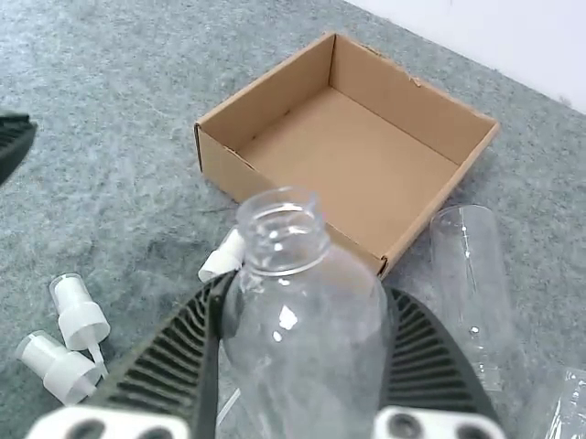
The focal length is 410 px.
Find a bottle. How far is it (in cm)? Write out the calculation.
Pixel: (306, 322)
Opposite edges: (222, 313), (387, 313)
Size in pixels = 387 - 222 = 165 px
Physical size ≈ 4.5 cm
Depth = focal length · physical size / size in pixels = 410 · 4.5 / 165 = 11.2 cm
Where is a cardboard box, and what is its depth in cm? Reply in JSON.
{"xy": [336, 123], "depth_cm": 38.5}
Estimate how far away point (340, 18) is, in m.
0.483
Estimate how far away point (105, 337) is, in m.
0.245
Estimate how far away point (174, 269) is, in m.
0.275
